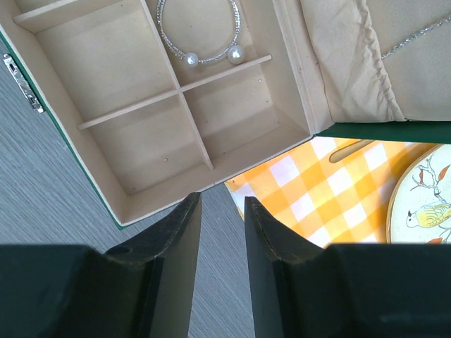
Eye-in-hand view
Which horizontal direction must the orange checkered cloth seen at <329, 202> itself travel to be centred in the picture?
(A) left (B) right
A
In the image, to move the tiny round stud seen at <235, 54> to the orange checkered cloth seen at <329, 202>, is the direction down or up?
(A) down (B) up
A
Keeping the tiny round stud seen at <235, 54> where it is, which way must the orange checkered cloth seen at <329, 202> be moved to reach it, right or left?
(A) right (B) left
B
